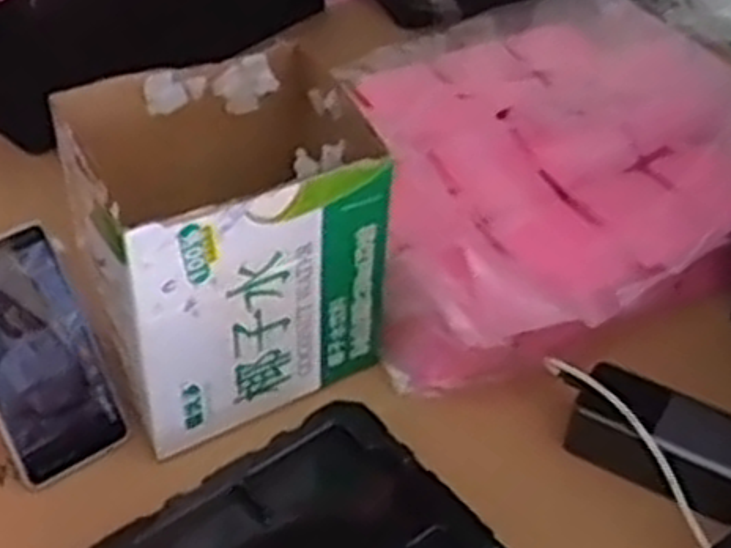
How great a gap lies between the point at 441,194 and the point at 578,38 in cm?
28.3

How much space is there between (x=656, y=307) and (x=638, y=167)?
4.91 inches

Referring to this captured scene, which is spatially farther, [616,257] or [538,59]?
[538,59]

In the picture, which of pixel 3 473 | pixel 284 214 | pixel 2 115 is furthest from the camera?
pixel 2 115

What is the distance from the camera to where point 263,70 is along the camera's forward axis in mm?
808

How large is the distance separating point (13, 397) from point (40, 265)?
89 millimetres

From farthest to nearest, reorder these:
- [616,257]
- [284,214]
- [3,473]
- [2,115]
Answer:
[2,115]
[616,257]
[3,473]
[284,214]

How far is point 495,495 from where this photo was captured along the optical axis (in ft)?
2.456

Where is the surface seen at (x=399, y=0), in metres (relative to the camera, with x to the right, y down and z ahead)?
(0.038, -0.308, 1.258)

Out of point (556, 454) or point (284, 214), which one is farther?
point (556, 454)

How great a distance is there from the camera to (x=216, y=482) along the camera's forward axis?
732 mm

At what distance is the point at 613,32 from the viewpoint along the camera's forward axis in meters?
1.059

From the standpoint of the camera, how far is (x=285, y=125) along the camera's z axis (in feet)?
2.720

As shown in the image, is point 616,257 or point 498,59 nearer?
point 616,257

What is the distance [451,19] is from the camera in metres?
1.251

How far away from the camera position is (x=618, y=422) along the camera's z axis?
0.756 m

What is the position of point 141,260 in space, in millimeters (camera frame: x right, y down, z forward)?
(-130, -8, 656)

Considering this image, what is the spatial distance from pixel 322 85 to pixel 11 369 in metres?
0.289

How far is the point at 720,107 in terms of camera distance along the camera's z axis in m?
0.955

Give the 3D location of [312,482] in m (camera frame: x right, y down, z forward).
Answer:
(-0.035, 0.139, 0.749)

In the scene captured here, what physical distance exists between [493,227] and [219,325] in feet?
0.834

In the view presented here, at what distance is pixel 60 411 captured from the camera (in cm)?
76.8

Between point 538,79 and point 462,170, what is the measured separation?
16.4 centimetres
